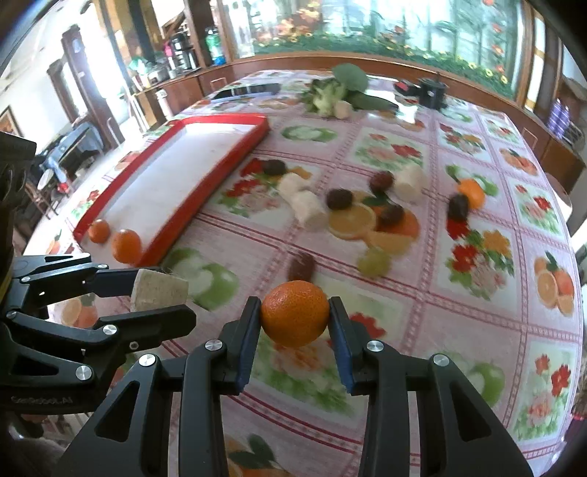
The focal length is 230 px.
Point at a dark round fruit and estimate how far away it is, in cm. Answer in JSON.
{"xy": [339, 199], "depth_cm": 20.1}
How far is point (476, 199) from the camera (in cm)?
17.1
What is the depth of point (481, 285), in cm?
14.4
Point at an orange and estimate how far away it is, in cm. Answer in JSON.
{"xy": [294, 310], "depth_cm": 10.0}
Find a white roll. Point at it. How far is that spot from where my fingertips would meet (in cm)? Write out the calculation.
Where the fingertips would meet: pixel (293, 307), depth ~ 12.9 cm
White roll: pixel (310, 214), depth ~ 18.2 cm
Forward = object depth - fingertip depth = 18.2 - 12.9 = 5.3 cm
Right of the fingertips ~ 1.5 cm
Down from the fingertips ~ -6.1 cm
Straight-line distance = sqrt(forward**2 + right**2 + down**2) = sqrt(5.3**2 + 1.5**2 + (-6.1)**2) = 8.2 cm
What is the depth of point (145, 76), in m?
1.12
